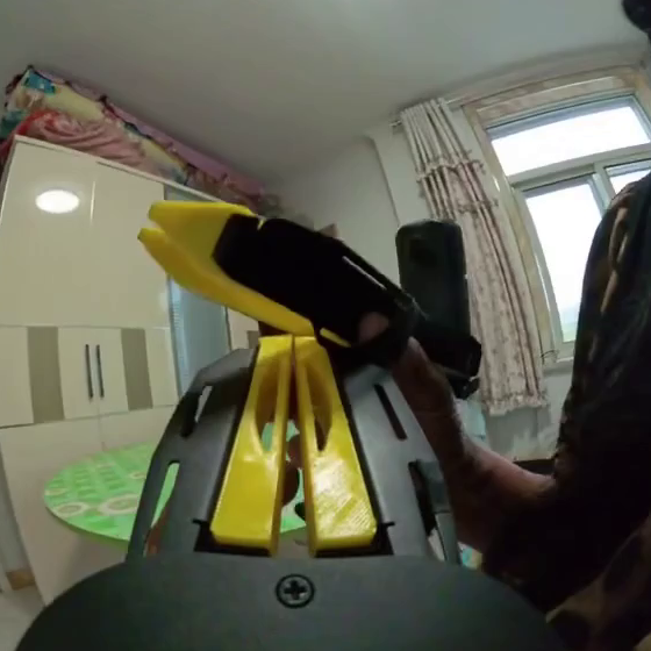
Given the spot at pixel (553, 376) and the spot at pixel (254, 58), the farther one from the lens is the spot at pixel (553, 376).
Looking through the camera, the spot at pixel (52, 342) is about 1.47 m away.
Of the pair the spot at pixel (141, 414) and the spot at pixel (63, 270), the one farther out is the spot at pixel (141, 414).
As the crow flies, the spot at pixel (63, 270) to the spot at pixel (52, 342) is 0.46 m.
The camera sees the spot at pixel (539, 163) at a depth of 2.85 m.
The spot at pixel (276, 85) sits 2.55 m from the camera.
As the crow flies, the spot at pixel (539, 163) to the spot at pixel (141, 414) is 4.32 m.
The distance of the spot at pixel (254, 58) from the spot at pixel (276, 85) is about 0.40 m.
